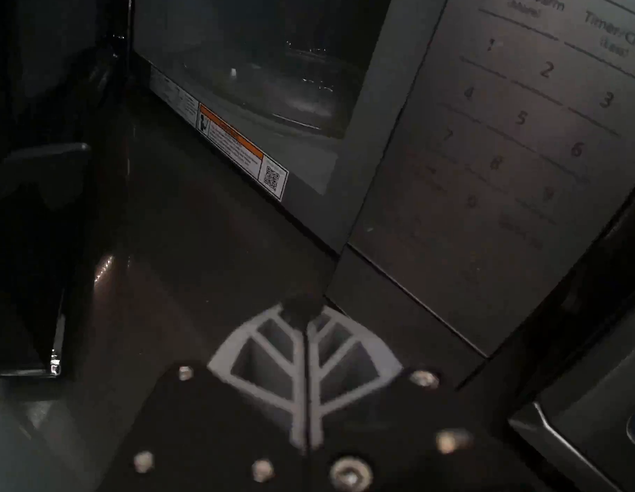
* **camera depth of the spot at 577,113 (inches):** 3.7
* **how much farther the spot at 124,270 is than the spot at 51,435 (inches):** 2.9
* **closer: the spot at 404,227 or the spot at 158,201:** spot at 404,227
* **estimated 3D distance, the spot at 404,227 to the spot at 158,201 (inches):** 7.4
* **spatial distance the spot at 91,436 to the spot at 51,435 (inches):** 0.7
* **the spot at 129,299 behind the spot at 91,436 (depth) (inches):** 2.1
